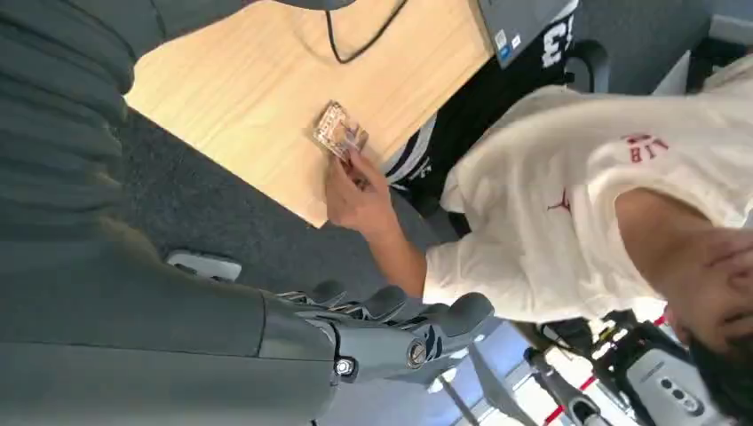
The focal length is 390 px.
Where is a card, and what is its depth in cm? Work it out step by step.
Pixel: (341, 133)
Edge pixels: (328, 148), (352, 117)
Apparent size = √((352 - 328)² + (148 - 117)²) = 39 px
Physical size ≈ 5.1 cm
Depth = focal length × physical size / apparent size = 390 × 5.1 / 39 = 51.0 cm
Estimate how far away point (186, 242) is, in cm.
126.0
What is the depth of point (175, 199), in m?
1.147
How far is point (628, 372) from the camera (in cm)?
137.8
